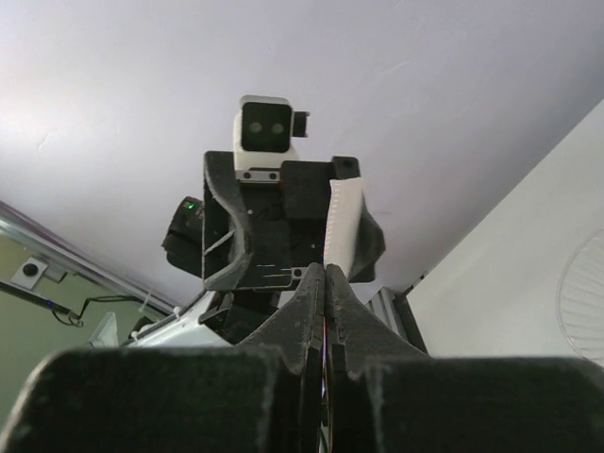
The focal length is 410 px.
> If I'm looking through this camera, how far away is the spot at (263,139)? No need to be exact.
Roughly 13 inches
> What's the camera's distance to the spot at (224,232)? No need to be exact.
Roughly 11 inches
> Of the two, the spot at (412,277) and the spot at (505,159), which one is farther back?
The spot at (412,277)
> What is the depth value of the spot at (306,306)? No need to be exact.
Roughly 4 inches
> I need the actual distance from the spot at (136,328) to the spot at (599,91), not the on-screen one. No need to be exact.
Roughly 34 inches
